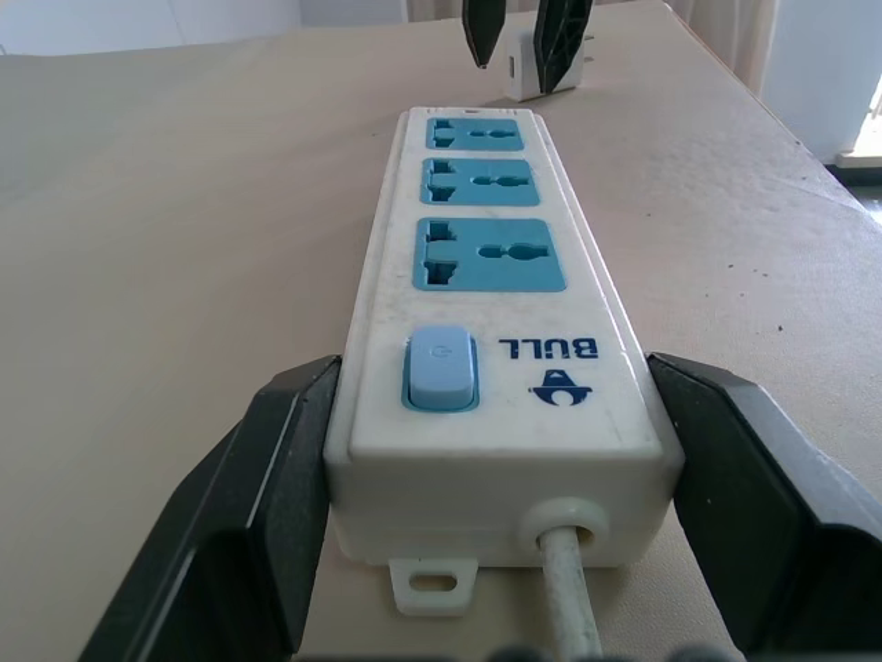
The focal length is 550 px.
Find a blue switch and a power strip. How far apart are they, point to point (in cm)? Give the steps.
Blue switch: pixel (438, 373), depth ≈ 9.1 cm
Power strip: pixel (498, 419), depth ≈ 8.7 cm
Gap across the image ≈ 1.2 cm
Depth gap = 9.1 − 8.7 = 0.4 cm
Total distance = √(gap across the image² + depth gap²) = √(1.2² + 0.4²) = 1.3 cm
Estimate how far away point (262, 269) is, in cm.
19.5
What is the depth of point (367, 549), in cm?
9.8
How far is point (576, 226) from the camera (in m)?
0.139
